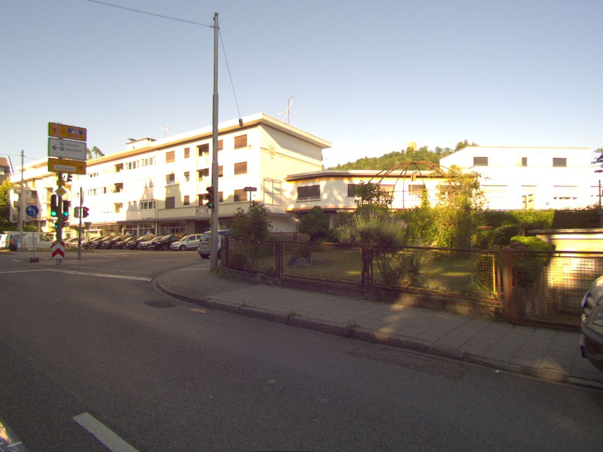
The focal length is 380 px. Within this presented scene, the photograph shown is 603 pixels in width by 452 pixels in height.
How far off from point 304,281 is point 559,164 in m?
43.5

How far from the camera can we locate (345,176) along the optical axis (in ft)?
126

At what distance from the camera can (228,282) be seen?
10.8 meters

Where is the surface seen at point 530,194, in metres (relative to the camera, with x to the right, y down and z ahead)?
(23.71, -3.21, 40.33)

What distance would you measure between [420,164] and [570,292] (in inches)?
292

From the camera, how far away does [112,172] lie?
52.6 metres

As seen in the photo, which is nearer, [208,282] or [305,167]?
[208,282]

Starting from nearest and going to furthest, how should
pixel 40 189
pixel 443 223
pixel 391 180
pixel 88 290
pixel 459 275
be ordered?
pixel 459 275
pixel 88 290
pixel 443 223
pixel 391 180
pixel 40 189

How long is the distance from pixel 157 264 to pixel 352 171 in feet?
79.3

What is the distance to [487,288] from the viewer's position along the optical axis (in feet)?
25.2

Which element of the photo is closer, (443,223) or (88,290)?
(88,290)

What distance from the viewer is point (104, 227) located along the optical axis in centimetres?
5452

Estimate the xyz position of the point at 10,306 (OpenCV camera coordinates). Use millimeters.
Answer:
(-6091, 1627, 7557)

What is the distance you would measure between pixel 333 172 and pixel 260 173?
727 centimetres

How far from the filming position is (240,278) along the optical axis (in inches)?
432

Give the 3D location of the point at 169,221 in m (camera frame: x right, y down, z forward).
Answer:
(-15.41, -0.53, 42.97)

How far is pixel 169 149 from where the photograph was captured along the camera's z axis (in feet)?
149

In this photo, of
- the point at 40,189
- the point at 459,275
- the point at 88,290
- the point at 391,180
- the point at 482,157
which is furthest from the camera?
the point at 40,189

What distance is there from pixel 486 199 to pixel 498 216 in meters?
6.64

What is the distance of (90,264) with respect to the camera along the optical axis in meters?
18.6

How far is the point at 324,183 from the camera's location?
38.1m

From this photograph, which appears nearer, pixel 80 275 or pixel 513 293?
pixel 513 293

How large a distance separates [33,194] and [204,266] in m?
70.1
